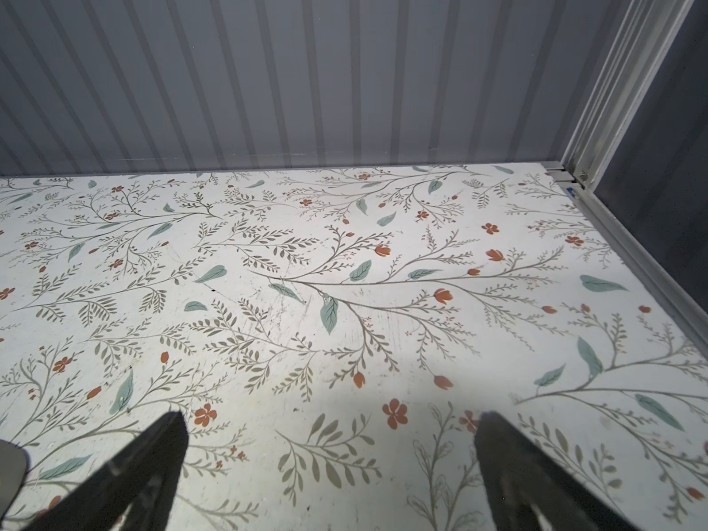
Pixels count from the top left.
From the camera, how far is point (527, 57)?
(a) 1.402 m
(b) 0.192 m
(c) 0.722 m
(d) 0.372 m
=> d
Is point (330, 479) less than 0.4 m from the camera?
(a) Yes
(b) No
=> a
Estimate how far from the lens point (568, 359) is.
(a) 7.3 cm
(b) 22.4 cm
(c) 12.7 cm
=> b
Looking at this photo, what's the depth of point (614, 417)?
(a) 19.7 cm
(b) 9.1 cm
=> a
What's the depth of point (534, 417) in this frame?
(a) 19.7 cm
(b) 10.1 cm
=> a
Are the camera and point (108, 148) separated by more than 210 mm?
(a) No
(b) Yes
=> b
